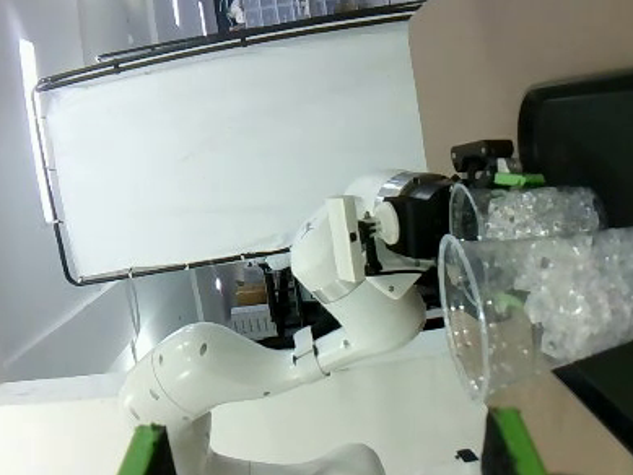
Q1. From the camera, how far is the spot at (13, 59)? Measure in m.
A1. 2.84

Q2. What is the distance between the spot at (445, 61) and the spot at (430, 383), measured point to point? Measure in m.
A2. 1.33

Q3. At what distance from the camera does the spot at (80, 394) appear? Measure in m.
A3. 1.97

Q4. How much distance separates the camera from the spot at (581, 444)? Measure in m.
A4. 0.49

Q5. Let me know whether the spot at (235, 444) is farther from the camera than 0.8 m.
A5. yes

